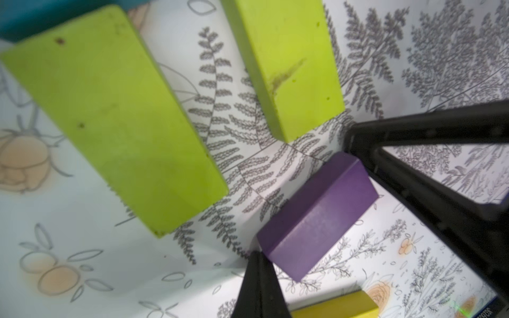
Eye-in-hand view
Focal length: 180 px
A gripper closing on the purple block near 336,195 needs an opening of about 31 mm.
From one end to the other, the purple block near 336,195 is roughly 60 mm.
